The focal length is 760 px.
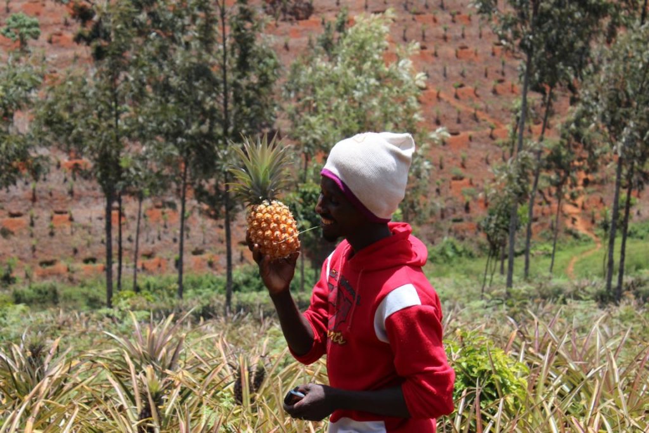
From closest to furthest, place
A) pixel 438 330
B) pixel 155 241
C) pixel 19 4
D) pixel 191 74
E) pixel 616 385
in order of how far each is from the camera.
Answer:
pixel 438 330
pixel 616 385
pixel 191 74
pixel 155 241
pixel 19 4

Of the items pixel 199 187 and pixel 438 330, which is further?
pixel 199 187

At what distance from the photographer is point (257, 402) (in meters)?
4.67

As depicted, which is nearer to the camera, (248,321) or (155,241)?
(248,321)

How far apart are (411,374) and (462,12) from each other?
52317 mm

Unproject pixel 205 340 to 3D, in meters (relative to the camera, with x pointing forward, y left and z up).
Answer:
(7.35, 1.15, -1.20)

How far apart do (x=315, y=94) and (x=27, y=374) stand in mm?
19269

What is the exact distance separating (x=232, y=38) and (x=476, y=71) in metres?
32.2

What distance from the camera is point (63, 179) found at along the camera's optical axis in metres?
37.5

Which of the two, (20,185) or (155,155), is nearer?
(155,155)

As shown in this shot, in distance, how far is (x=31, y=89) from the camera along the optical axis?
18.1 metres

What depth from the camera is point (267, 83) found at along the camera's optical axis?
1755 cm

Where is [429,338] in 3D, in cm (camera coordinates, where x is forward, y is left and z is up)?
(256, -35, -41)

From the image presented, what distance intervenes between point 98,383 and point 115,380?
12.2 inches

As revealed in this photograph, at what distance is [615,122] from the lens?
1730cm

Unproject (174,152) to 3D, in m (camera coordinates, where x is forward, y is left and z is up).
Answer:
(17.88, 3.52, 1.50)

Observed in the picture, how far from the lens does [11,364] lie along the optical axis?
5012mm

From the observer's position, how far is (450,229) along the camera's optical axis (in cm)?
3769

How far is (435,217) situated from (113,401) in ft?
112

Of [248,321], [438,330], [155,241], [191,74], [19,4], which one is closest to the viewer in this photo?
[438,330]

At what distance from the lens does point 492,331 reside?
709 cm

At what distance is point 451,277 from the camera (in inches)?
1115

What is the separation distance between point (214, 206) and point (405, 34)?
33693 mm
